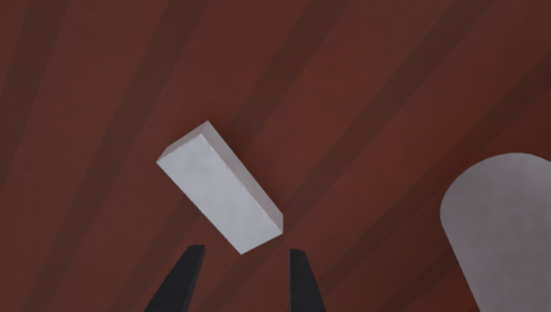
Input: In a straight line, how far is the block near x=222, y=188 from the fingertips in inches? Format: JSON
Output: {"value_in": 1.6}
Input: I need to know which of the spot at x=242, y=117 and the spot at x=504, y=97 is closer to the gripper fingertips. Format: JSON
Output: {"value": "spot at x=242, y=117"}
Input: The spot at x=232, y=173, left of the hand or right of it? Format: JSON
Output: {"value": "left"}
Input: Tell me how much farther the gripper must advance to line up with the spot at x=232, y=173. Measure in inches. Format: JSON
Output: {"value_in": 1.5}
